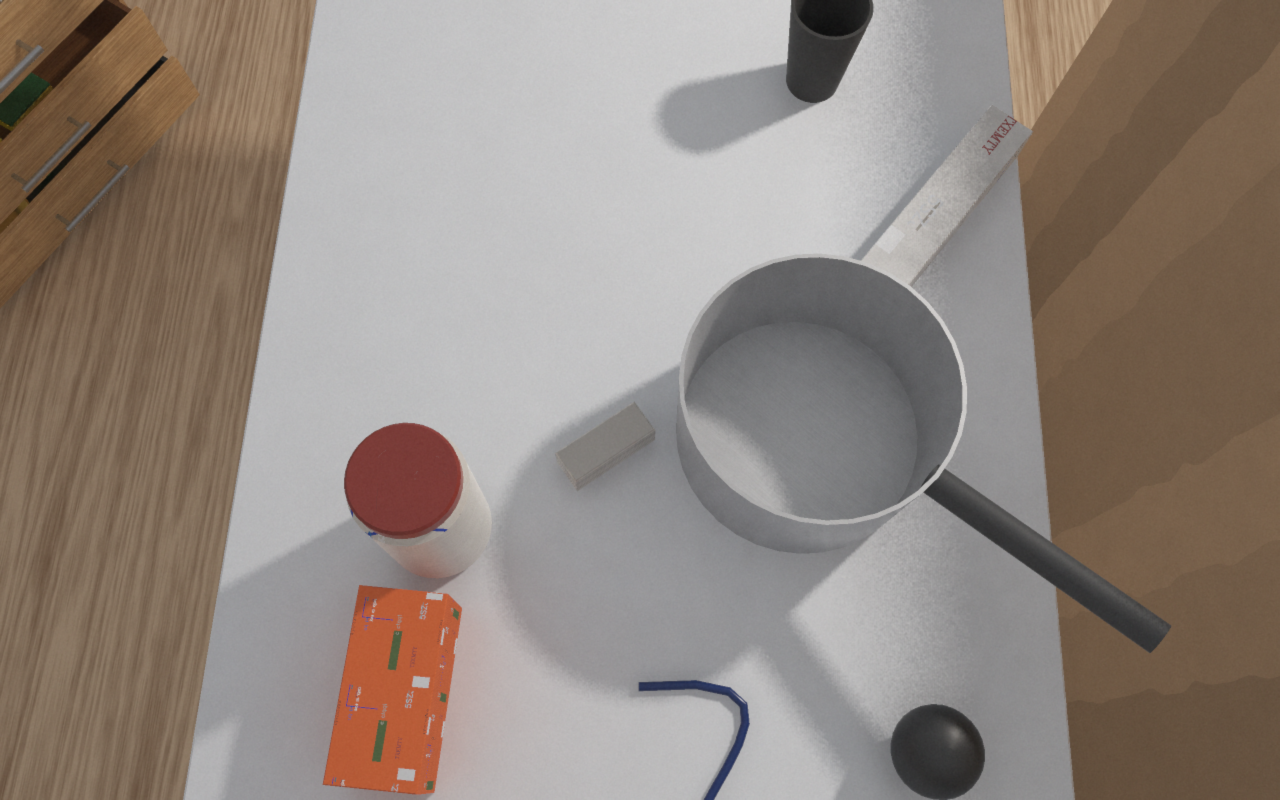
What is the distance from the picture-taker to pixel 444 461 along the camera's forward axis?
0.69 meters

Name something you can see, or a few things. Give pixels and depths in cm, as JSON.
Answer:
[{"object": "pot", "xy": [844, 421], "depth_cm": 85.1}, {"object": "cup", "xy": [819, 53], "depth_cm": 87.6}]

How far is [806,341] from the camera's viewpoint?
87.3cm

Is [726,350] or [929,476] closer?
[929,476]

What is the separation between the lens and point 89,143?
1.67 metres

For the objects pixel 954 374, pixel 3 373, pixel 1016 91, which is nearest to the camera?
pixel 954 374

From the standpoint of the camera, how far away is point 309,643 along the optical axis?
0.79m

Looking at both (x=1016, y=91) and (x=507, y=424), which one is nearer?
(x=507, y=424)

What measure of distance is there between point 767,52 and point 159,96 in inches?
46.92

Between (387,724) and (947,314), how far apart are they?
539mm

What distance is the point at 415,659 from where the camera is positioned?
0.72 m

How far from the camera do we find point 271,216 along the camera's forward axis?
175.4 centimetres

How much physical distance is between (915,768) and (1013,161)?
0.52m

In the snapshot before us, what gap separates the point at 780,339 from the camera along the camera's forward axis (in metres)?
0.87

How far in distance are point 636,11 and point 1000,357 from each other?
45.1 cm

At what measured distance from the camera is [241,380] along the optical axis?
1.66 metres

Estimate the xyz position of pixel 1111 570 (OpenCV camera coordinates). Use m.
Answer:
(0.588, 0.213, 1.337)

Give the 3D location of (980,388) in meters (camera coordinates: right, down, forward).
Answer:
(0.275, -0.009, 0.866)
